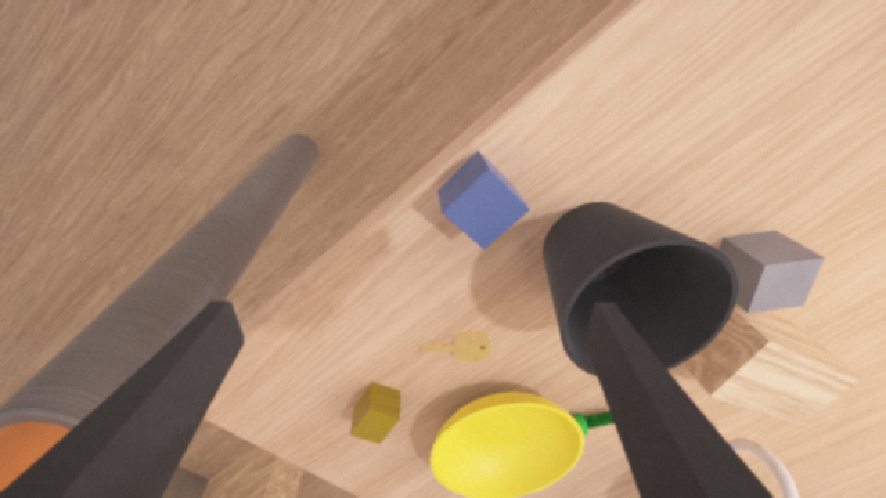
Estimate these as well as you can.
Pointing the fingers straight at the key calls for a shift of 2.4 cm to the right and 14.2 cm down.
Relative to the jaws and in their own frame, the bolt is 13.8 cm to the right, 22.9 cm down and 12.7 cm forward.
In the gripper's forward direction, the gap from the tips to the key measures 12.9 cm.
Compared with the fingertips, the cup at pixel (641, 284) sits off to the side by 13.6 cm to the right.
